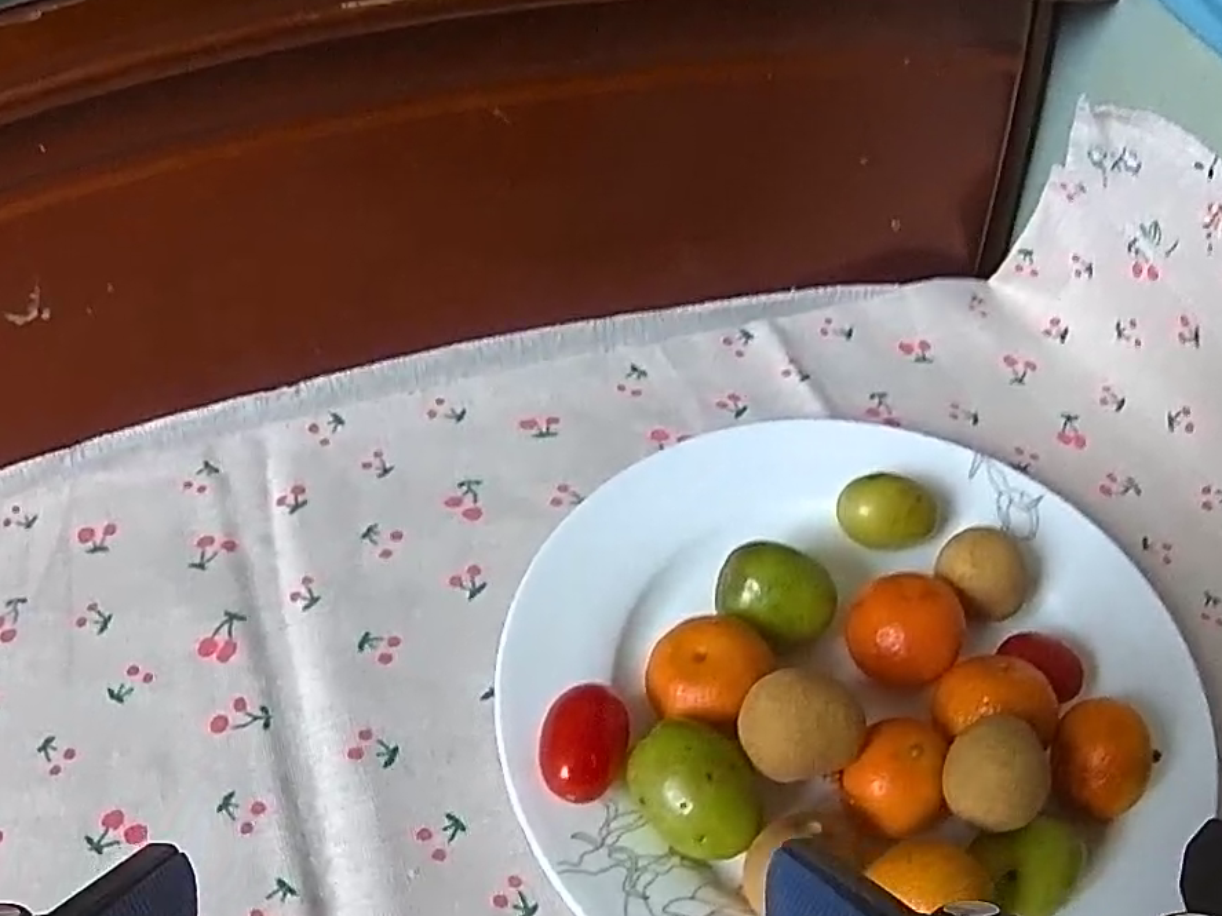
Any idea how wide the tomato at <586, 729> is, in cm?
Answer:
2.2
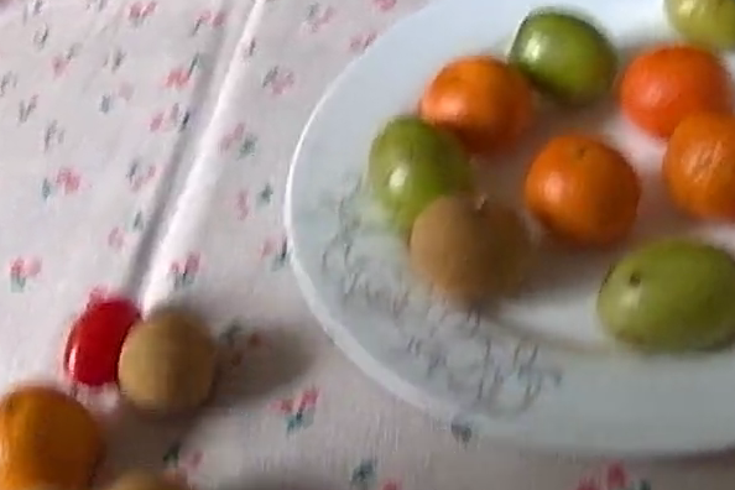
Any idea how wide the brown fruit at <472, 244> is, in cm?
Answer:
3.1
